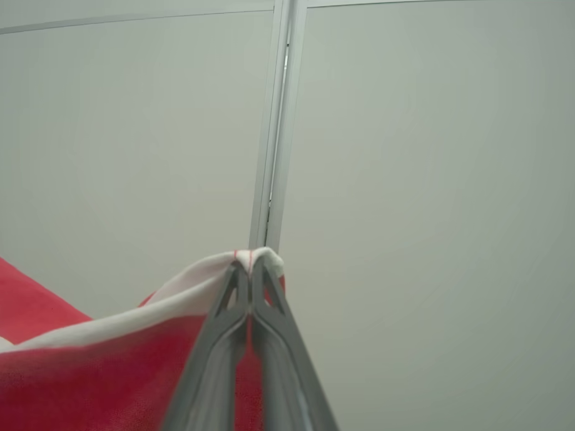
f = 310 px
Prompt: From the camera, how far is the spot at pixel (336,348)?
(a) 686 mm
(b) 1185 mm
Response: (a) 686 mm

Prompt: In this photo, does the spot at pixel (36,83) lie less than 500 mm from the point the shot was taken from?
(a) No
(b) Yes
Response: (a) No

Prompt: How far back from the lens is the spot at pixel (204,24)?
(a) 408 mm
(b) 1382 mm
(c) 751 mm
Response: (c) 751 mm

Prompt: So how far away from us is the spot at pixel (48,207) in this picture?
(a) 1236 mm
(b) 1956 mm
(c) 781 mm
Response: (c) 781 mm

